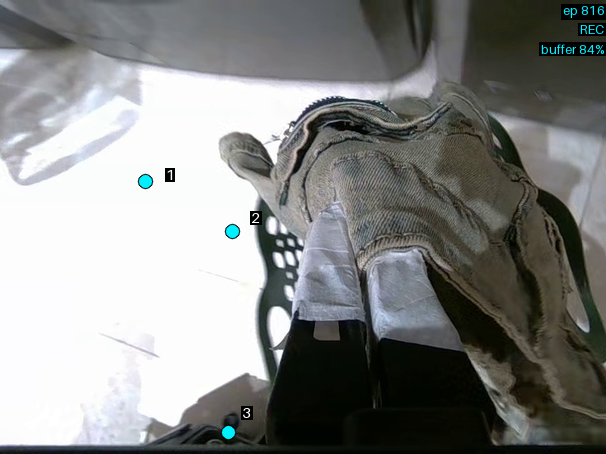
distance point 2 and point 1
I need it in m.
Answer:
0.227 metres
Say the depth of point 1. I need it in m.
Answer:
0.862 metres
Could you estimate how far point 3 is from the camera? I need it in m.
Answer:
0.599 metres
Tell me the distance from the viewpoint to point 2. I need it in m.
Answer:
0.798 metres
